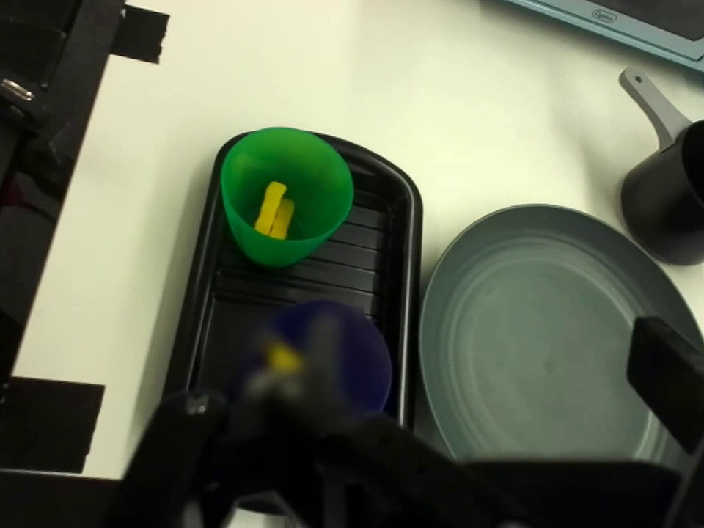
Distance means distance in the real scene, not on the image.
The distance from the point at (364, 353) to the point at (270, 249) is 82 mm.
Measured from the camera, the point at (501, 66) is 516 mm away.
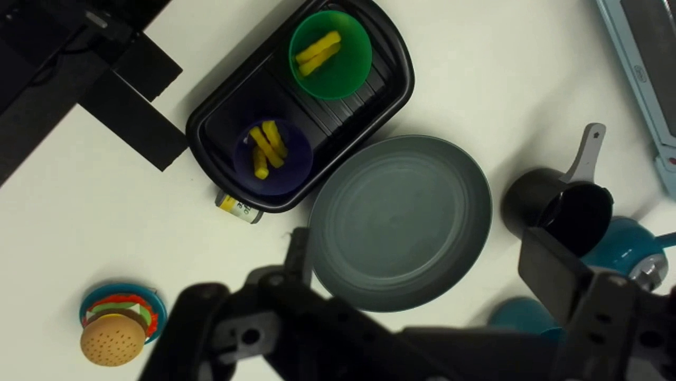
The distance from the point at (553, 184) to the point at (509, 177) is 61 mm.
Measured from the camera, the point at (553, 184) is 494 mm away.
